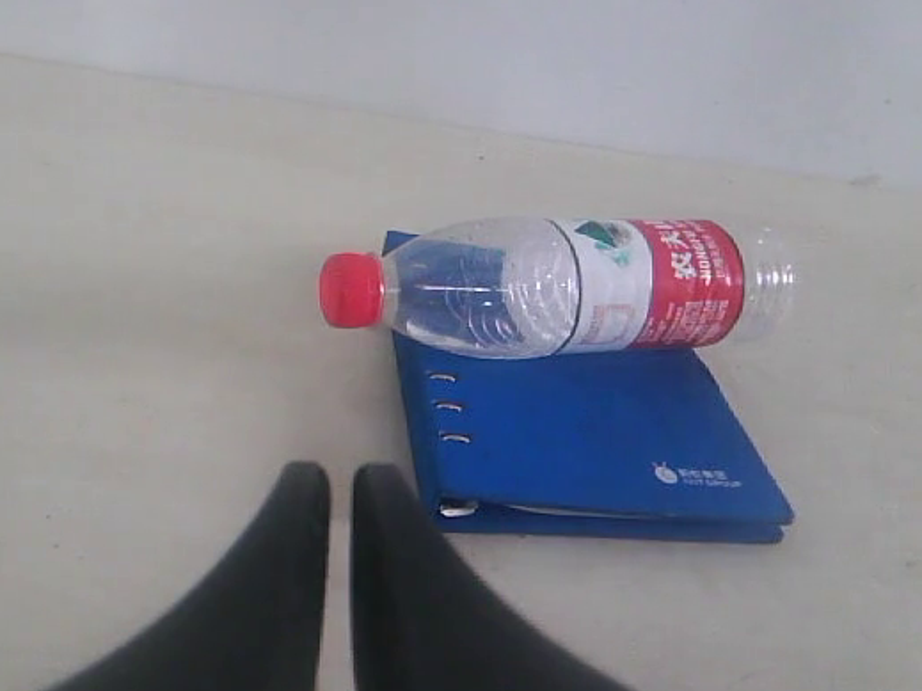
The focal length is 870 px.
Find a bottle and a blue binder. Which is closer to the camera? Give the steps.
Bottle: pixel (507, 286), depth: about 32.6 cm
Blue binder: pixel (585, 443), depth: about 37.0 cm
Comparison: 32.6 < 37.0
Answer: bottle
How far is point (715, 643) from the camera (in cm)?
31.4
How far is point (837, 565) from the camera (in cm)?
35.1
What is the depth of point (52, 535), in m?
0.320
